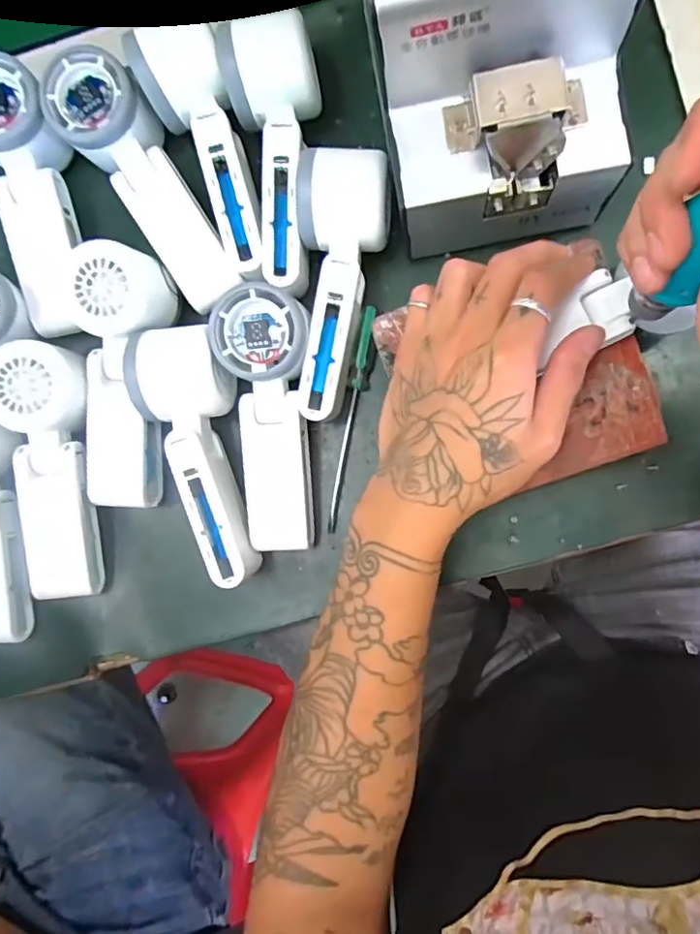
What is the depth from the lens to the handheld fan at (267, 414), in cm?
36.1
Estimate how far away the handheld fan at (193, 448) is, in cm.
36.3
